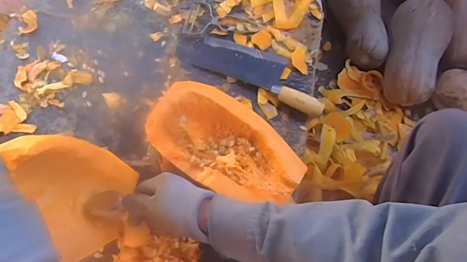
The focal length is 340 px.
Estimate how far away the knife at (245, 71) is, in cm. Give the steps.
Edges: (183, 44), (323, 105)
Real size across the view ≈ 28.8 cm
Size in pixels = √((323 − 183)² + (105 − 44)²) = 153 px
Distance from the camera = focal length × real size / size in pixels = 340 × 28.8 / 153 = 64.0 cm
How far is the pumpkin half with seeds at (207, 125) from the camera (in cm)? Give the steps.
Edges: (155, 104), (295, 188)
Real size across the view ≈ 25.7 cm
Size in pixels = √((295 − 155)² + (188 − 104)²) = 163 px
Distance from the camera = focal length × real size / size in pixels = 340 × 25.7 / 163 = 53.6 cm
